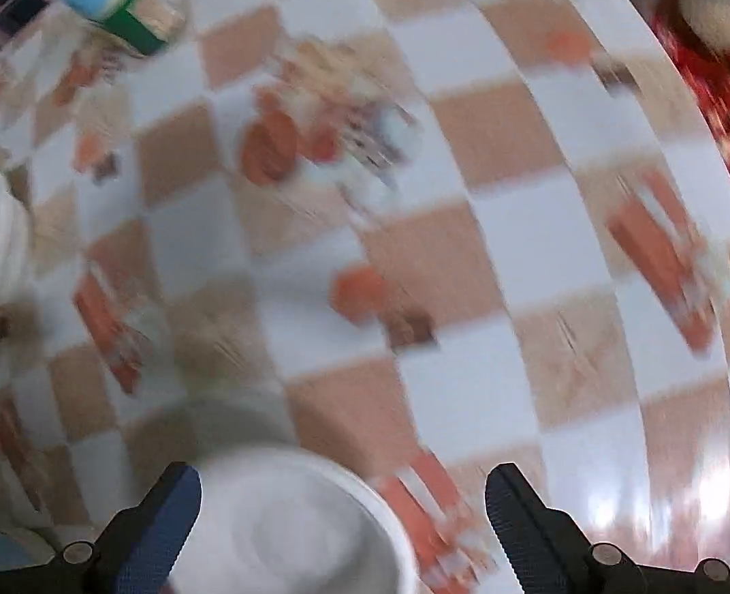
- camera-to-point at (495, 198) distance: 210 millimeters.
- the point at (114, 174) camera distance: 255 millimeters.
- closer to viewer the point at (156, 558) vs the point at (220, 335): The point at (156, 558).
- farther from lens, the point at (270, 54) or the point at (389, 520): The point at (270, 54).
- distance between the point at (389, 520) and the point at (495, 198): 164 millimeters.
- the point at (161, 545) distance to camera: 74 millimeters.
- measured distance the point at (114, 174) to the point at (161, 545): 267 millimeters.
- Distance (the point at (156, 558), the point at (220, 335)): 166 millimeters.
